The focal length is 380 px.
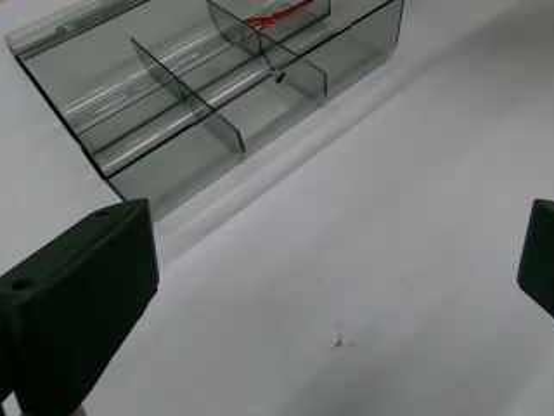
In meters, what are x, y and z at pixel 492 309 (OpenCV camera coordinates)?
(0.087, 0.041, 0.144)

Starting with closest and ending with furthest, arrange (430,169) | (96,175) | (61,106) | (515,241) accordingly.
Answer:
(515,241), (430,169), (96,175), (61,106)

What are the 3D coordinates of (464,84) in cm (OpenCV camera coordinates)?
(11.2, -7.4, 21.3)

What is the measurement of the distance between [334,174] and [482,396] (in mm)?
115

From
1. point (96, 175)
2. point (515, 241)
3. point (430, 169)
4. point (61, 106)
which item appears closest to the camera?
point (515, 241)

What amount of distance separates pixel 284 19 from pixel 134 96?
0.12 metres

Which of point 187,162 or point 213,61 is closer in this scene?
point 187,162

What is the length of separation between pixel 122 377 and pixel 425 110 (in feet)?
0.65

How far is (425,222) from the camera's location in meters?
0.17

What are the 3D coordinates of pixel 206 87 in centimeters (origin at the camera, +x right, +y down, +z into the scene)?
(-4.3, -7.6, 24.0)

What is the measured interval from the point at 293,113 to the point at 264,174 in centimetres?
4.5

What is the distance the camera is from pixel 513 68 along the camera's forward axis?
0.21m

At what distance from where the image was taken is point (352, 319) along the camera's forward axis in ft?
0.49

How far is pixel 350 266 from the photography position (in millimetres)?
163

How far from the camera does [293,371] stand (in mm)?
144

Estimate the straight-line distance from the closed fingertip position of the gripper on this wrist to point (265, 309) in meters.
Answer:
0.07

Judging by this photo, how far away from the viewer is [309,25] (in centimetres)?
26.4

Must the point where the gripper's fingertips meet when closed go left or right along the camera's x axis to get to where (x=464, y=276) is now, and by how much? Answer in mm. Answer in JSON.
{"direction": "right", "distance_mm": 60}

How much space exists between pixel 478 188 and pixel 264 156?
111 millimetres

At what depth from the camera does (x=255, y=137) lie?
0.21 metres

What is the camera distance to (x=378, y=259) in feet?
0.54

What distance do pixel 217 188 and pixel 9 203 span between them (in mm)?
114

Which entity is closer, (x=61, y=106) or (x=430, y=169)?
(x=430, y=169)

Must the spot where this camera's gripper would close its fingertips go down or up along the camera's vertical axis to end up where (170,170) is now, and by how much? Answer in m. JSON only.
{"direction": "up", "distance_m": 0.024}

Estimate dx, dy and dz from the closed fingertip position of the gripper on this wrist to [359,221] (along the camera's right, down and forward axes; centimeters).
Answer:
(1.9, 0.0, 6.4)

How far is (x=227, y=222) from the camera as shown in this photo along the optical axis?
18.6cm

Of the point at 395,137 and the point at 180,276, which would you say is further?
the point at 395,137
